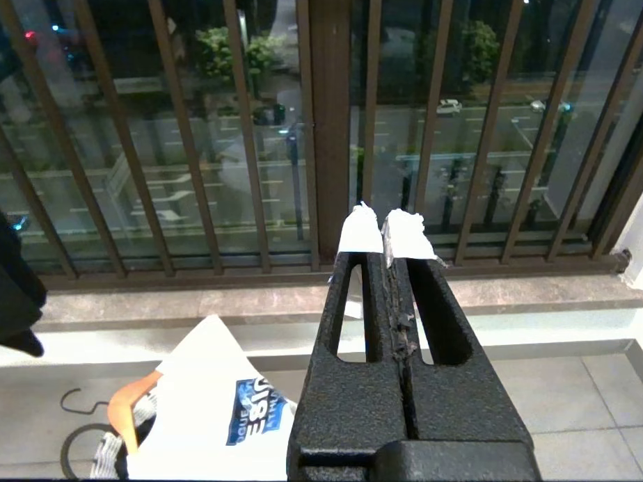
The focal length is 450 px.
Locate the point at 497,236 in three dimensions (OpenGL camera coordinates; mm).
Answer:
(464, 14, -1157)

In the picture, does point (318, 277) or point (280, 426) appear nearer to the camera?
point (280, 426)

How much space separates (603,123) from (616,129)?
59mm

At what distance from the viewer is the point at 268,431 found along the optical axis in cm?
80.5

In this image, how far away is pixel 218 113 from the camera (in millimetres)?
931

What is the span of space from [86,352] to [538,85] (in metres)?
1.314

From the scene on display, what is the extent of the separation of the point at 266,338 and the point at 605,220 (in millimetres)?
947

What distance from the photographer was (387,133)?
95.1 cm

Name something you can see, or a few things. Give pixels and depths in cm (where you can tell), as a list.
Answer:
- tiled floor (591,407): 119.3 cm
- small round laundry basket (105,455): 87.1 cm
- dark brown window bars (243,129)

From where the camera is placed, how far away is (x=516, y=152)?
3.264 ft

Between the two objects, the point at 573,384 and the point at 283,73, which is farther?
the point at 573,384

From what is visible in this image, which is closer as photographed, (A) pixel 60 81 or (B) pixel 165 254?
(A) pixel 60 81

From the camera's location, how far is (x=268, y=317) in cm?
115.6

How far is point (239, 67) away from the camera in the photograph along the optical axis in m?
0.857

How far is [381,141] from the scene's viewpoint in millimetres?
964

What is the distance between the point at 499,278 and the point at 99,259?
1.056 m

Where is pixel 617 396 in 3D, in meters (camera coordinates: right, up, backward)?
(0.828, -0.436, -1.211)

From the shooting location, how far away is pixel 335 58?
0.834 metres
